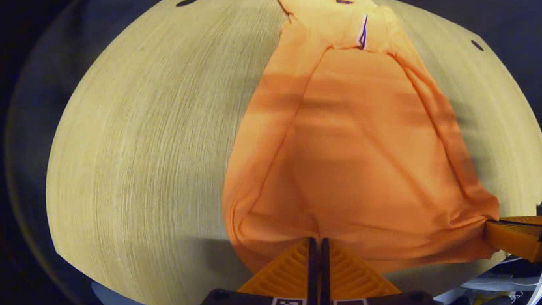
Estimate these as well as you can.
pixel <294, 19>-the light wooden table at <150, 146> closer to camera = light wooden table at <150, 146>
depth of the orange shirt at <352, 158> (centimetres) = 18.8
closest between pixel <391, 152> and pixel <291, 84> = pixel <391, 152>
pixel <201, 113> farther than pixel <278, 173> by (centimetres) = 3.1
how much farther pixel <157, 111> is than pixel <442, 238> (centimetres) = 8.6
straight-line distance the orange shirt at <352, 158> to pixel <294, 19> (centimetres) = 29.6
